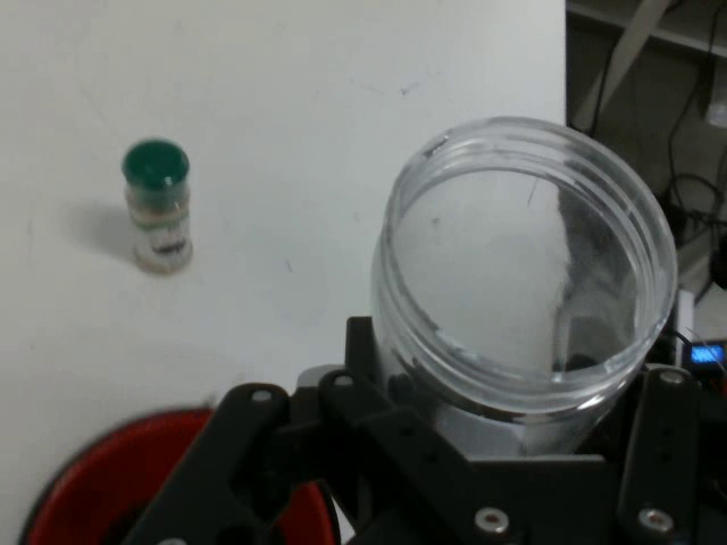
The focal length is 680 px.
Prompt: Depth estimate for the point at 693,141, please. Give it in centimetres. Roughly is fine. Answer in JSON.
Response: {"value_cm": 136}

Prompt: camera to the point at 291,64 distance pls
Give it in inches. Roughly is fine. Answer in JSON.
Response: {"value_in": 23}

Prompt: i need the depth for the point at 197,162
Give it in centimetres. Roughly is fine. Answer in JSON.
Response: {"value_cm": 52}

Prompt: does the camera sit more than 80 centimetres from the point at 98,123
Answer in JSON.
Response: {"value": false}

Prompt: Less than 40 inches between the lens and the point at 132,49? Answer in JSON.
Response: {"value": true}

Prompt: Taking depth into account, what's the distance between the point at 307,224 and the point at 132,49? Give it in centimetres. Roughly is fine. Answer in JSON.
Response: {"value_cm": 21}

